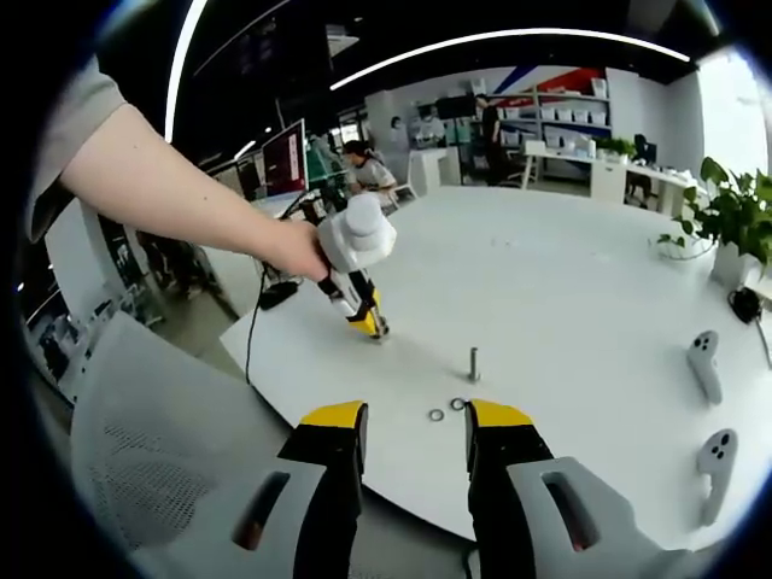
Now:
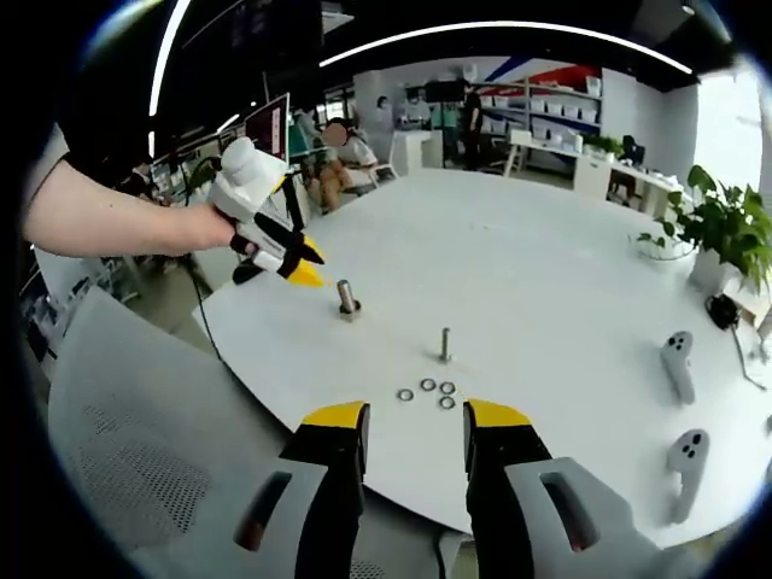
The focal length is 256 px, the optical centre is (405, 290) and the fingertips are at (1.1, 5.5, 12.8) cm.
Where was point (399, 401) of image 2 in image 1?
[430, 421]
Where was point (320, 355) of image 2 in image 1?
[349, 377]
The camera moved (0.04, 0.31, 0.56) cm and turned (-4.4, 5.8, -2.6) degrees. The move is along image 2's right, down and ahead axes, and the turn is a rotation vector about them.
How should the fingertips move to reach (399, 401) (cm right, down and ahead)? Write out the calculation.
Match in image 1: (430, 421)
Lens distortion: small
With the camera's turn undone = (430, 421) rotated by (4.4, -5.8, 2.6) degrees = (398, 397)
Shift in y = 397 - 401 = -4 px, too small to triangulate
Estimated depth ≈ 27.4 cm
Right of the camera ≈ -0.7 cm
Down from the camera ≈ 12.8 cm
From the fingertips = (right, down, depth) - fingertips = (-0.7, 12.8, 27.4) - (1.1, 5.5, 12.8) = (-1.8, 7.3, 14.6) cm
Between the fingers? no
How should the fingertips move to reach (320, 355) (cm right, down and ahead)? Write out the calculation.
Match in image 1: (349, 377)
Lens distortion: small
With the camera's turn undone = (349, 377) rotated by (4.4, -5.8, 2.6) degrees = (319, 354)
Shift in x = 319 - 320 = -1 px, too small to triangulate
Estimated depth ≈ 33.5 cm
Right of the camera ≈ -11.9 cm
Down from the camera ≈ 9.0 cm
From the fingertips = (right, down, depth) - fingertips = (-11.9, 9.0, 33.5) - (1.1, 5.5, 12.8) = (-13.0, 3.5, 20.7) cm
Between the fingers? no
